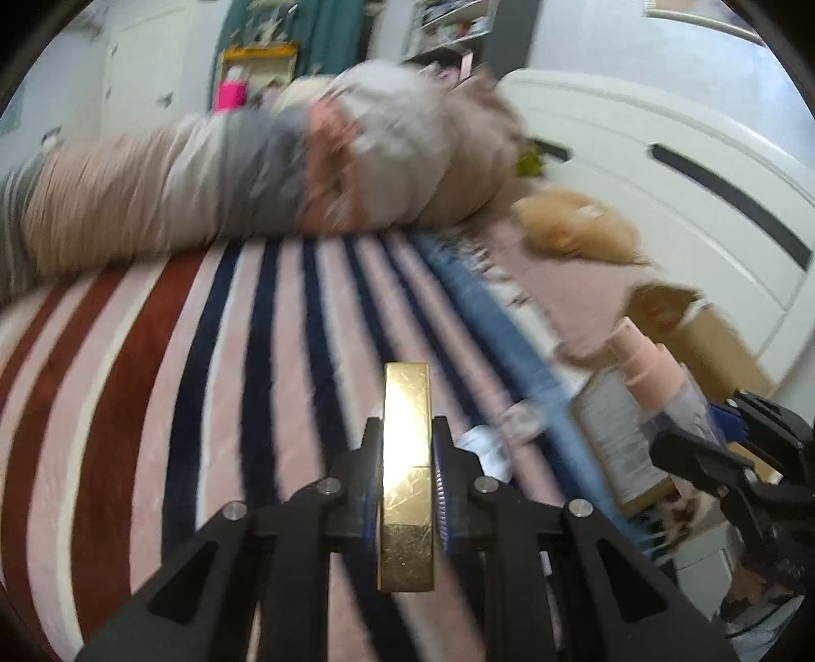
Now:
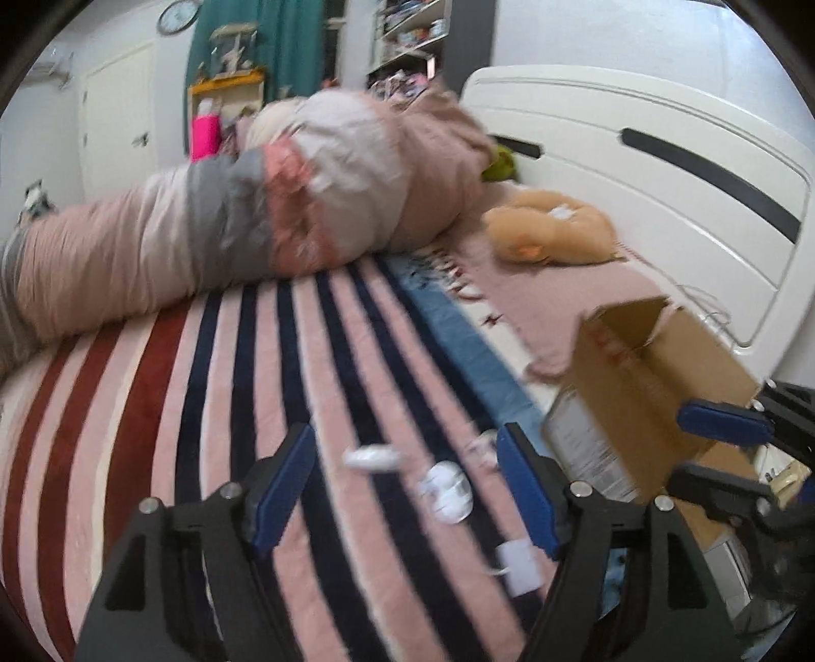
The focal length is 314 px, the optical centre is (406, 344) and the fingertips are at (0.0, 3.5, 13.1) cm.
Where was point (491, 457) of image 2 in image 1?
[527, 428]
